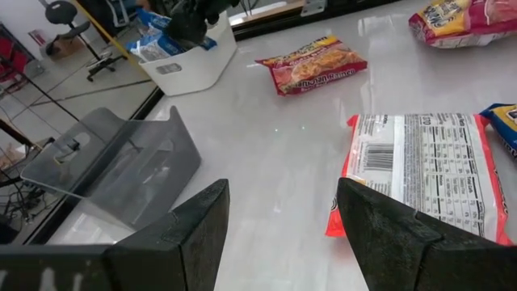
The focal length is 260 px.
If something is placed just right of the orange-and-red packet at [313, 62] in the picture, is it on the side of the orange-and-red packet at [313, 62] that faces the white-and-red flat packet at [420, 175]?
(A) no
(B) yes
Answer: (B)
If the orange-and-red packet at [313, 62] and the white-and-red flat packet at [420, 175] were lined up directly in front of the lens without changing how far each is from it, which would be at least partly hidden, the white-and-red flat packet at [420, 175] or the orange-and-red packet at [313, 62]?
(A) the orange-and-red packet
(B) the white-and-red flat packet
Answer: (A)
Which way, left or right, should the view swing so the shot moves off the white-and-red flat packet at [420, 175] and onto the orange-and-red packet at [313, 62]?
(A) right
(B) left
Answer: (B)
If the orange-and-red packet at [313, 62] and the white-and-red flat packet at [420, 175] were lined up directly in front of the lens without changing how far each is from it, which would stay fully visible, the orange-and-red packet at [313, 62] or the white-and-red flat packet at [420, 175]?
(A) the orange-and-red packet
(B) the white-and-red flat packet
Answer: (B)
